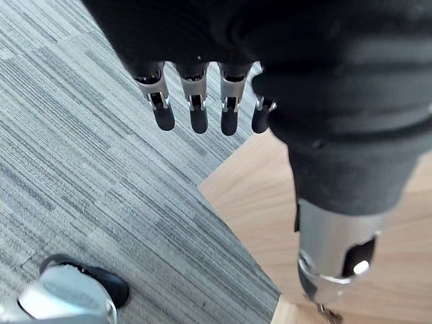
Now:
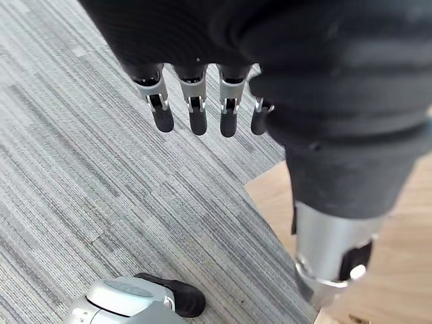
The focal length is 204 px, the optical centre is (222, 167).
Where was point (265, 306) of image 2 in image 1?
[227, 305]
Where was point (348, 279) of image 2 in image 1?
on the gripper
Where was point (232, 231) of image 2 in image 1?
[189, 234]
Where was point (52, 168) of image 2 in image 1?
out of view
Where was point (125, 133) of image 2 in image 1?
[61, 140]
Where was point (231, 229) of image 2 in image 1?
[188, 232]
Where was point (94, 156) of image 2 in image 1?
[21, 167]
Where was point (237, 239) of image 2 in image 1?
[195, 241]
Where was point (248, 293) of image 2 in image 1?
[208, 294]
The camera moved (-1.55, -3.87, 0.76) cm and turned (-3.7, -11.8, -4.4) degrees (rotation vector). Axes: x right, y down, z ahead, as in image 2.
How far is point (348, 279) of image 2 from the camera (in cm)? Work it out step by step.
Match in image 1: it moves with the camera, so can't triangulate
Depth ≈ 6.2 cm
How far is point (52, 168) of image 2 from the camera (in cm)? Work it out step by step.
Match in image 1: out of view, so can't triangulate
Depth ≈ 52.2 cm
